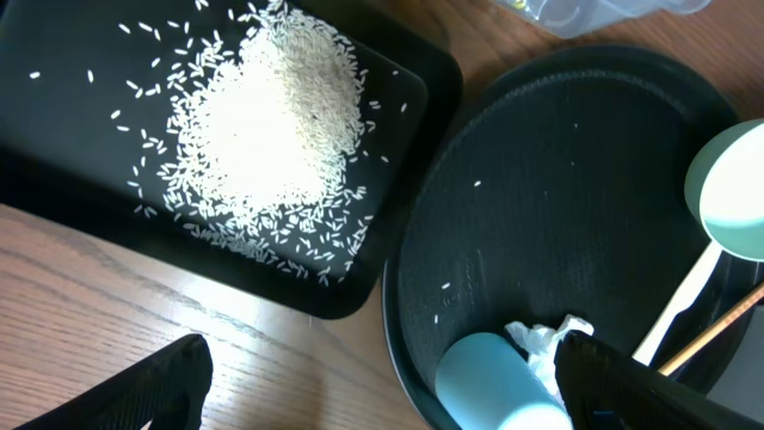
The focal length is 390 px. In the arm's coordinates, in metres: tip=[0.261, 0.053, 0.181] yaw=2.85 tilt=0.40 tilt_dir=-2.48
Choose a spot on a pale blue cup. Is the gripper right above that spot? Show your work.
Pale blue cup: at (494, 398)
Where the gripper would land: (320, 228)
Error right in the picture ~ 0.099 m
Error up in the picture ~ -0.098 m
Picture right, in the arm's axes = (cos(yaw), sin(yaw)) = (cos(2.85), sin(2.85)) = (-0.958, 0.287)
Picture up, in the arm's axes = (-sin(yaw), cos(yaw)) = (-0.287, -0.958)
Move = error right * picture right + error up * picture up = 0.099 * (-0.958, 0.287) + (-0.098) * (-0.287, -0.958) = (-0.067, 0.122) m
Target = tip + move = (0.261, 0.053) + (-0.067, 0.122) = (0.194, 0.175) m
Distance to move = sqrt((-0.067)**2 + 0.122**2) = 0.139 m
Lined up (within 0.02 m)? 0.139 >= 0.02, so no
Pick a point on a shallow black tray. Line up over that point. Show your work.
Shallow black tray: at (69, 157)
Where the gripper would land: (320, 228)
Error right in the picture ~ -0.154 m
Error up in the picture ~ 0.049 m
Picture right, in the arm's axes = (cos(yaw), sin(yaw)) = (cos(2.85), sin(2.85)) = (-0.958, 0.287)
Picture up, in the arm's axes = (-sin(yaw), cos(yaw)) = (-0.287, -0.958)
Move = error right * picture right + error up * picture up = -0.154 * (-0.958, 0.287) + 0.049 * (-0.287, -0.958) = (0.133, -0.091) m
Target = tip + move = (0.261, 0.053) + (0.133, -0.091) = (0.394, -0.038) m
Distance to move = sqrt(0.133**2 + (-0.091)**2) = 0.161 m
Already lined up (within 0.02 m)? 0.161 >= 0.02, so no
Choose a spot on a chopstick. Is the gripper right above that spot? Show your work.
Chopstick: at (707, 339)
Where the gripper would land: (320, 228)
Error right in the picture ~ 0.350 m
Error up in the picture ~ -0.111 m
Picture right, in the arm's axes = (cos(yaw), sin(yaw)) = (cos(2.85), sin(2.85)) = (-0.958, 0.287)
Picture up, in the arm's axes = (-sin(yaw), cos(yaw)) = (-0.287, -0.958)
Move = error right * picture right + error up * picture up = 0.350 * (-0.958, 0.287) + (-0.111) * (-0.287, -0.958) = (-0.303, 0.207) m
Target = tip + move = (0.261, 0.053) + (-0.303, 0.207) = (-0.042, 0.260) m
Distance to move = sqrt((-0.303)**2 + 0.207**2) = 0.367 m
Lined up (within 0.02 m)? 0.367 >= 0.02, so no
